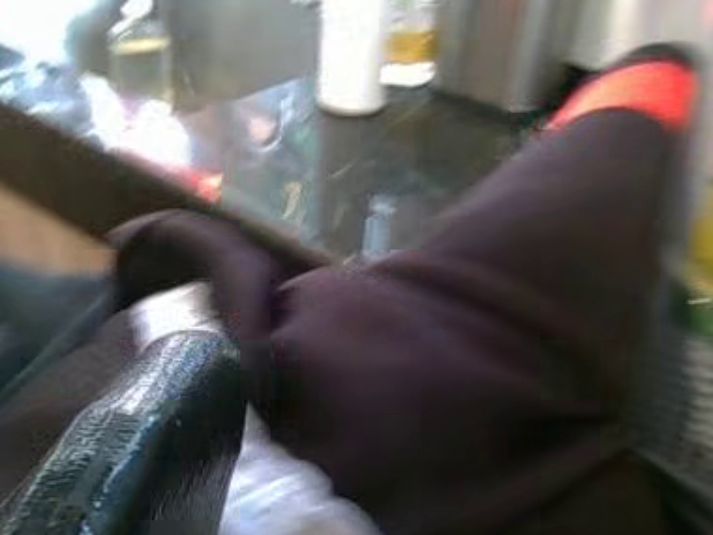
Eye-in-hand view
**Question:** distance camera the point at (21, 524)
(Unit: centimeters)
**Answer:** 6.3 centimeters

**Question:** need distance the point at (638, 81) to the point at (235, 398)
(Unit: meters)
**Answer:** 0.134 meters

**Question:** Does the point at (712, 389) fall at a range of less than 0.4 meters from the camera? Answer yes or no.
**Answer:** yes

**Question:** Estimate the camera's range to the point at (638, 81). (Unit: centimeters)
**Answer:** 18.2 centimeters

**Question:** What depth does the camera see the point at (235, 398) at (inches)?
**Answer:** 3.9 inches

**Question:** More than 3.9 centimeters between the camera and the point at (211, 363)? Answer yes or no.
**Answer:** yes

